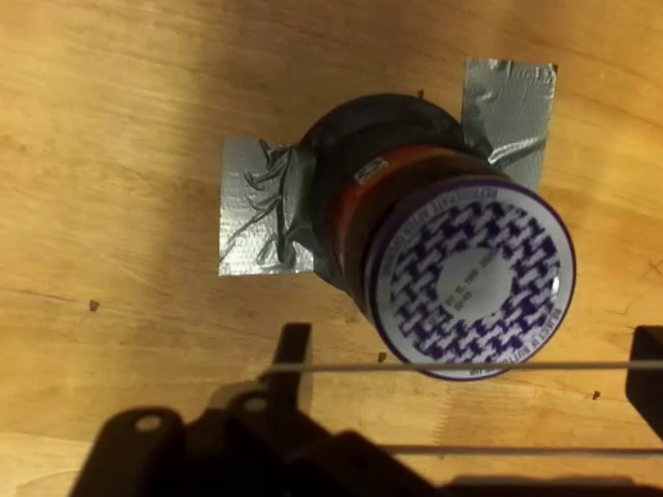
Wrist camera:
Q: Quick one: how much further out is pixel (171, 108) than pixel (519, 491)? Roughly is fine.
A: 19 centimeters
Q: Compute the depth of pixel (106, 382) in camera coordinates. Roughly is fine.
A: 32 centimeters
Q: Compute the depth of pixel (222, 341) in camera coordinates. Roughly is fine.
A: 32 centimeters
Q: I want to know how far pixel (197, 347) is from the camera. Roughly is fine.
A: 32 centimeters
